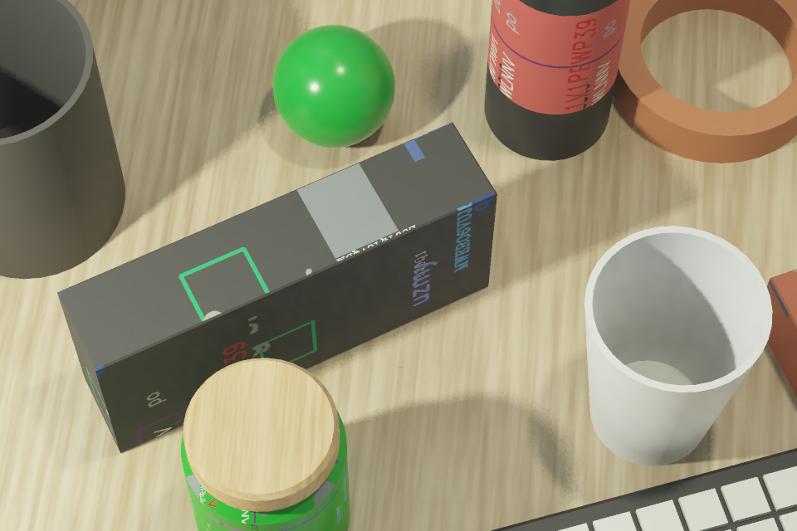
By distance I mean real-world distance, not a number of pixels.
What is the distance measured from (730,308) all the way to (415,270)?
134mm

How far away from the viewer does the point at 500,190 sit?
90.9 cm

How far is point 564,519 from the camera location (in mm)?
816

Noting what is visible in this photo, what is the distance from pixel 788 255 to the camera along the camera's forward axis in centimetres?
89.3

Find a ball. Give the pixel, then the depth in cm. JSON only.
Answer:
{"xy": [334, 85], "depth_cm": 87.4}

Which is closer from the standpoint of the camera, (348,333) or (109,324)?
(109,324)

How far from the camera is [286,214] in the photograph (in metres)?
0.81

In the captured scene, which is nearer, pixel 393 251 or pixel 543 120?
pixel 393 251

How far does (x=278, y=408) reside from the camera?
2.456 ft

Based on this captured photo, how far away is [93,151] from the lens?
83.6 cm

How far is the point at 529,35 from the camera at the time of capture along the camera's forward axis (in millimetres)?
835

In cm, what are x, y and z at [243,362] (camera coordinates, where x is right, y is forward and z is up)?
(-6.0, 75.8, -3.8)

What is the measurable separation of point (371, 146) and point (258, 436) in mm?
219

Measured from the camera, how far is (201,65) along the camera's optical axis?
94.2cm

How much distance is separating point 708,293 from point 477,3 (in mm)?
226

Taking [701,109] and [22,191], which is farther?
[701,109]

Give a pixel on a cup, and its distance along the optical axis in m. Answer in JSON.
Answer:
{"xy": [669, 335], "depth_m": 0.844}

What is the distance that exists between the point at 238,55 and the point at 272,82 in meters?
0.05

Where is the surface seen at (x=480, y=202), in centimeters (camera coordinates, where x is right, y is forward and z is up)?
(3.4, 81.0, 2.6)
